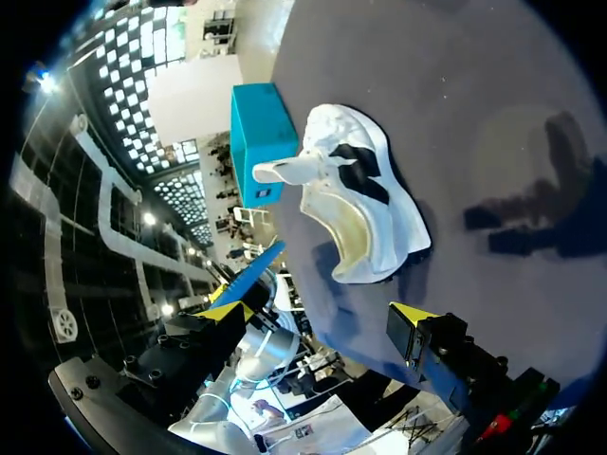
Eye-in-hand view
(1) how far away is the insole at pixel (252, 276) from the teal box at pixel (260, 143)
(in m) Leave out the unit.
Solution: 0.37
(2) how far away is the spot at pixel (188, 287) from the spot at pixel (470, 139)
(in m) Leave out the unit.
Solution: 7.47
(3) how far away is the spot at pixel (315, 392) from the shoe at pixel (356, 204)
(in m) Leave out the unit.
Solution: 3.50
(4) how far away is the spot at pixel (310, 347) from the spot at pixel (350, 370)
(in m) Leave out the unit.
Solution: 1.70
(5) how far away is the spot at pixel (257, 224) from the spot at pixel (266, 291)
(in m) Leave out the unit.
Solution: 4.72
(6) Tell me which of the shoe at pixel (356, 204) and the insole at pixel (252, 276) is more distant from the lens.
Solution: shoe
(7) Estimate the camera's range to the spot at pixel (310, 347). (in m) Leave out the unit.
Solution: 4.20
